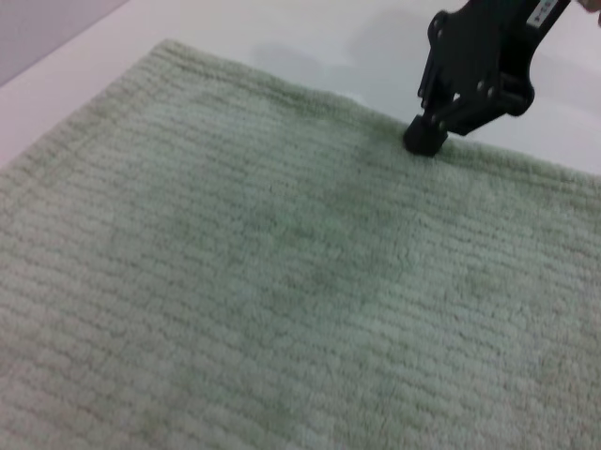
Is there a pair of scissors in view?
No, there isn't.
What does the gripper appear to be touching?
The edge of a green towel-like cloth
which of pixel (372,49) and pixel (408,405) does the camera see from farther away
Pixel (372,49) is more distant.
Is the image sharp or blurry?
Somewhat blurry
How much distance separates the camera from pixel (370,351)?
Roughly 26.7 cm from the viewpoint.
